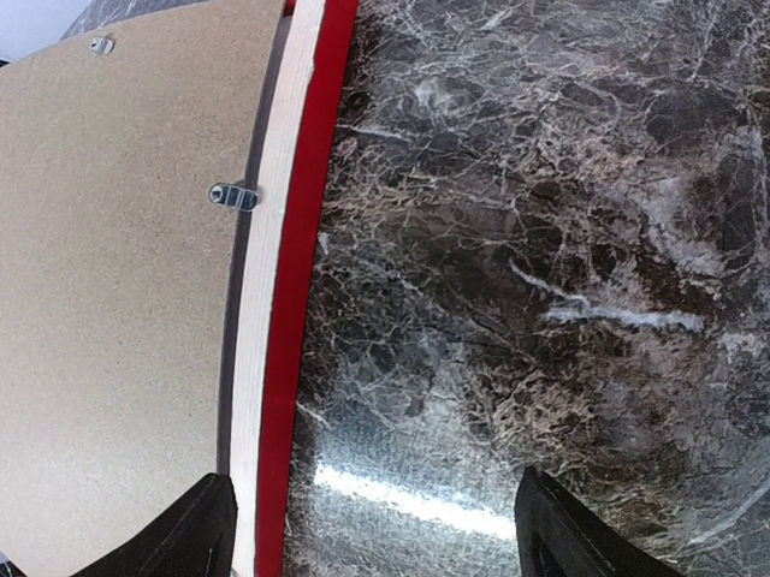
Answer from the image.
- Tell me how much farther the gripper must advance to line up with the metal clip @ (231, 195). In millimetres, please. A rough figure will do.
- Approx. 83 mm
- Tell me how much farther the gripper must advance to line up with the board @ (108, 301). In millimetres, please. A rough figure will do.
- Approx. 93 mm
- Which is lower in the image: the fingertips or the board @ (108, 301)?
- The fingertips
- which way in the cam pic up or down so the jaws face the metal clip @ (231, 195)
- Up
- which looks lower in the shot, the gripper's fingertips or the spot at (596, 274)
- The gripper's fingertips
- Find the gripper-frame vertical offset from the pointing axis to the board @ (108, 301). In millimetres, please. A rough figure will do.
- 6 mm up
